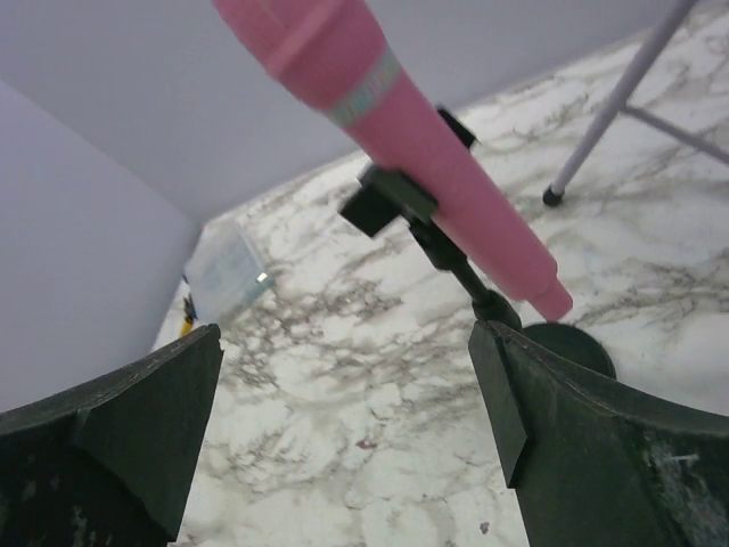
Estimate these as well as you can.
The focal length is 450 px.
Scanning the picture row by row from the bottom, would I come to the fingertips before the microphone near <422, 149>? Yes
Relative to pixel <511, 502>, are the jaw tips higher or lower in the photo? Higher
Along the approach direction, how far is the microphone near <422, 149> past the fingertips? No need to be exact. 7 cm
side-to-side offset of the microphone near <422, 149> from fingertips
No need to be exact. Right by 3 cm
